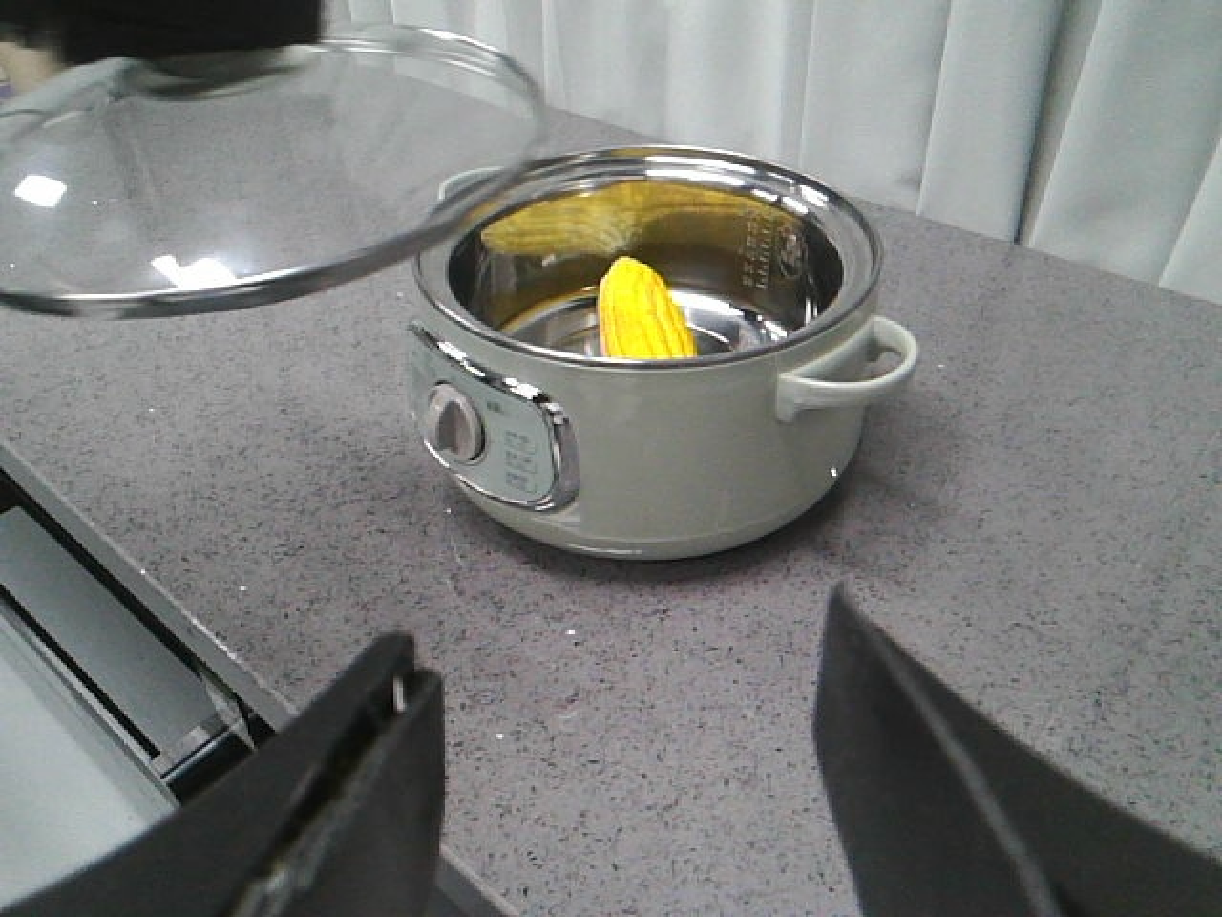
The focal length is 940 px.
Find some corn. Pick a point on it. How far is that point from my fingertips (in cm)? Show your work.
Where the fingertips would meet: pixel (629, 694), depth ≈ 11.7 cm
Corn: pixel (642, 325), depth ≈ 49.5 cm
Forward = object depth - fingertip depth = 49.5 - 11.7 = 37.8 cm
Right of the fingertips ≈ 1.7 cm
Down from the fingertips ≈ -9.0 cm
Distance = sqrt(forward^2 + right^2 + down^2) = sqrt(37.8^2 + 1.7^2 + (-9.0)^2) = 38.9 cm
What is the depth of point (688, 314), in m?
0.574
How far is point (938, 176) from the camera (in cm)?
76.5
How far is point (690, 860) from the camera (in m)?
0.362
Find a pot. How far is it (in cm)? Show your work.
Pixel: (646, 459)
Edge pixels: (411, 353), (917, 353)
Span in pixels = 917 - 411 = 506 px
Physical span ≈ 23.5 cm
Depth = focal length * physical span / span in pixels = 940 * 23.5 / 506 = 43.7 cm
